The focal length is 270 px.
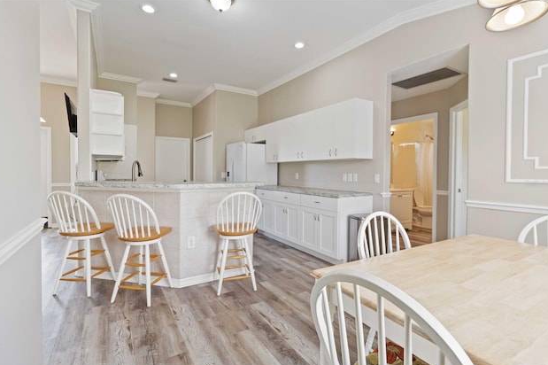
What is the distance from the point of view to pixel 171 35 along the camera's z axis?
367 cm

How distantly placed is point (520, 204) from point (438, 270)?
1.66 m

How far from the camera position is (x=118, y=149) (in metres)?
3.55

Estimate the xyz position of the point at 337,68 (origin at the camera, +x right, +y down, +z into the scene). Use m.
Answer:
(0.95, -1.70, 4.10)

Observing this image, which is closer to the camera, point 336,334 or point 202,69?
point 336,334

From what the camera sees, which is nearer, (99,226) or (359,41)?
(99,226)

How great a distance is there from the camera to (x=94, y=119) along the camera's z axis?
3317mm

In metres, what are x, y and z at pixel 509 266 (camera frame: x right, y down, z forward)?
(1.11, 0.39, 1.28)

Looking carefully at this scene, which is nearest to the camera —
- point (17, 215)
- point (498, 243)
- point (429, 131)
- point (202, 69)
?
point (17, 215)

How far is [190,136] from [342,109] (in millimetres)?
4642

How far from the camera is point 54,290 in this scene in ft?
8.28

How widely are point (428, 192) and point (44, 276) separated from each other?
6.81m

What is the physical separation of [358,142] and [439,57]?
47.3 inches

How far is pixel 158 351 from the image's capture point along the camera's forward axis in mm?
1765

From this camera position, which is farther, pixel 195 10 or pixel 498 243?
pixel 195 10

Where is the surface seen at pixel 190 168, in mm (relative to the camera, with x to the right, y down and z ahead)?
(-2155, -355, 7080)

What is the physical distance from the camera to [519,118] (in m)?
2.24

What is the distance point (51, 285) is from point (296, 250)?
113 inches

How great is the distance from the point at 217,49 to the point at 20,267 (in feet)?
12.4

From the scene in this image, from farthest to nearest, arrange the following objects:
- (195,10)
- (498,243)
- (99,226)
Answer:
(195,10) > (99,226) > (498,243)

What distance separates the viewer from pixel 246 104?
605cm

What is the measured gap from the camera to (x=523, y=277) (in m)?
1.14

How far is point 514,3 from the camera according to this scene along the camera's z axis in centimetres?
154
